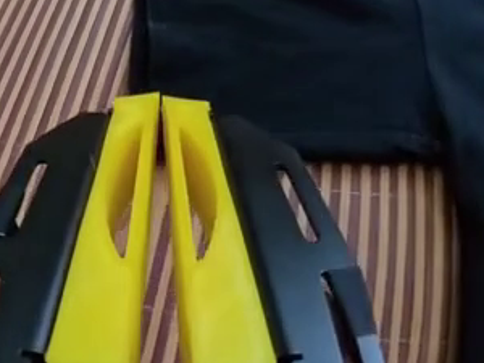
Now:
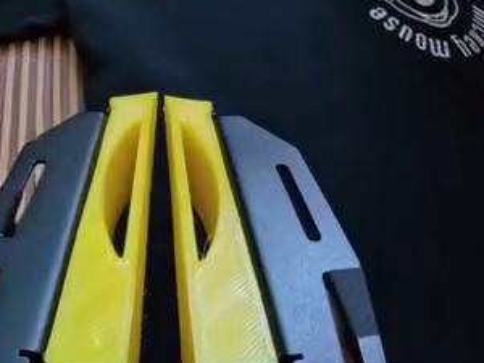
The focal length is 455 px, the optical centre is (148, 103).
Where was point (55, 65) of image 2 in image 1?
[419, 208]
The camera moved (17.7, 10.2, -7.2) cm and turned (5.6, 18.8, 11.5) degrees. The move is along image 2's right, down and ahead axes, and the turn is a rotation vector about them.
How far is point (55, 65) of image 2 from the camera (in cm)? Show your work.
Match in image 1: (419, 208)
Lens distortion: too large to triangulate
Depth by eye ~ 37.8 cm
